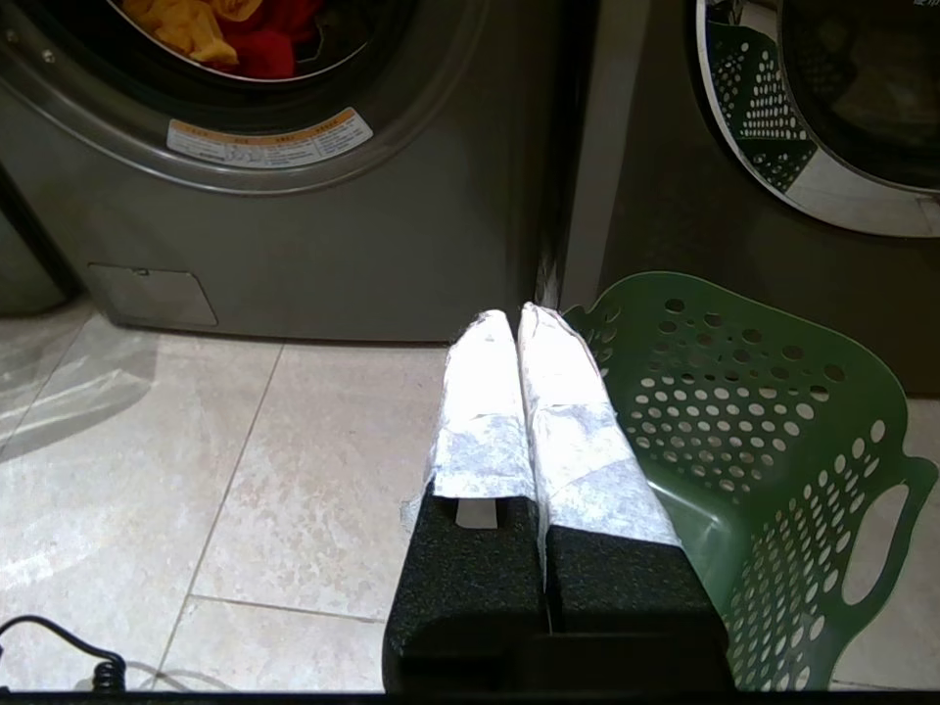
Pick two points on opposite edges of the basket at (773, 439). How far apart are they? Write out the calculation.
Physical size ≈ 32.4 cm
Edges: (699, 279), (862, 629)
Size in pixels = √((862 − 699)² + (629 − 279)²) = 386 px
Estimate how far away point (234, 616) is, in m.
0.729
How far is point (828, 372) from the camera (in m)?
0.594
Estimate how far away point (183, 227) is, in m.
0.802
